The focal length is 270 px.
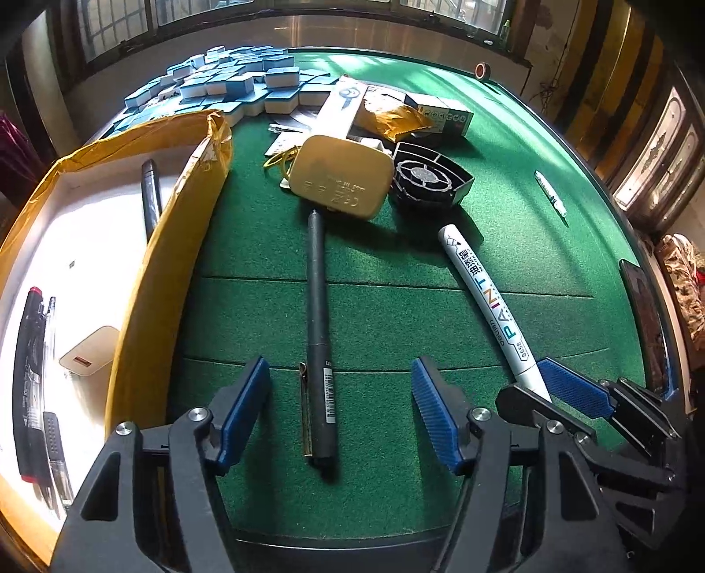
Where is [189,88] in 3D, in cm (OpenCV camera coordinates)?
(-19.6, -26.3, 24.1)

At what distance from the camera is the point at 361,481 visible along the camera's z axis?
0.328 ft

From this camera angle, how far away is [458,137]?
0.847 ft

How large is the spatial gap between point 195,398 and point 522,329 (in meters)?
0.19

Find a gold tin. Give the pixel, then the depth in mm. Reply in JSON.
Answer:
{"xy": [342, 181], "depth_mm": 156}

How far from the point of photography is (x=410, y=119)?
218 millimetres

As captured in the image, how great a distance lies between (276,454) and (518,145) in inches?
17.04

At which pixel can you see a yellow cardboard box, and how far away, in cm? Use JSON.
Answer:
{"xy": [176, 247], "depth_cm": 11.1}

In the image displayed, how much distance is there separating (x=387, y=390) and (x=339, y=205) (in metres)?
0.11

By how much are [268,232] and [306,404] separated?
10.5 cm

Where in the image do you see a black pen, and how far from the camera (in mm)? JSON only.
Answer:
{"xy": [317, 300], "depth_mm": 136}

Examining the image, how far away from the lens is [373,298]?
0.15 meters

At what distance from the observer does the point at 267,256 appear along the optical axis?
6.10 inches

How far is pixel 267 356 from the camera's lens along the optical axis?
0.414 feet

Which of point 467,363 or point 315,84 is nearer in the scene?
point 467,363

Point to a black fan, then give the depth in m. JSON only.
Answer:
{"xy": [430, 179], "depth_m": 0.162}

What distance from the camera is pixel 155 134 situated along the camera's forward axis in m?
0.17

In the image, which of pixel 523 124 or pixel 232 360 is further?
pixel 523 124

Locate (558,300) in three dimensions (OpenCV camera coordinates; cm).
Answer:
(16.6, 0.8, 15.6)

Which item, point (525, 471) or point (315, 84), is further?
point (315, 84)

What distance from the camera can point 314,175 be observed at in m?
0.16

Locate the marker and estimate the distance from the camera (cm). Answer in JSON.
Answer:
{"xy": [485, 291], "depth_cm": 13.8}
